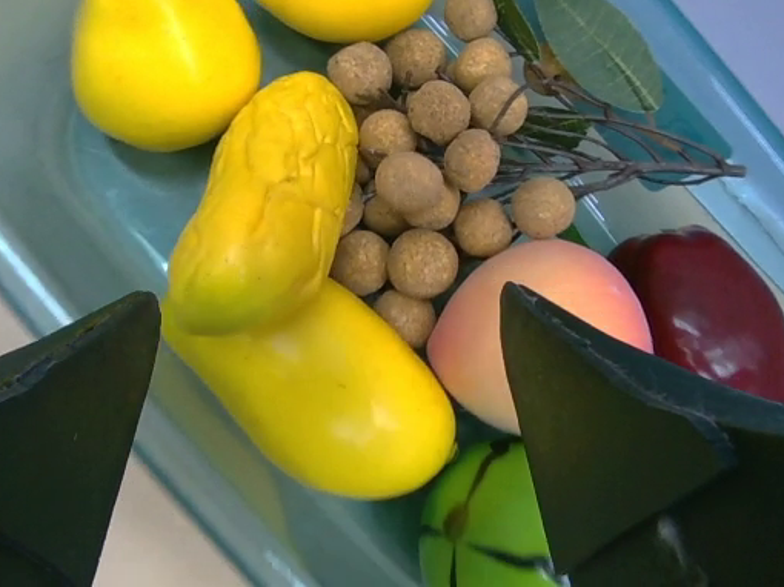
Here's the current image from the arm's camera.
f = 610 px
How far past the fingertips, in the pointing direction, is the dark red fruit at pixel (709, 311)? [centimetres] 3.4
Does the dark red fruit at pixel (709, 311) lie left or right of the jaws? right
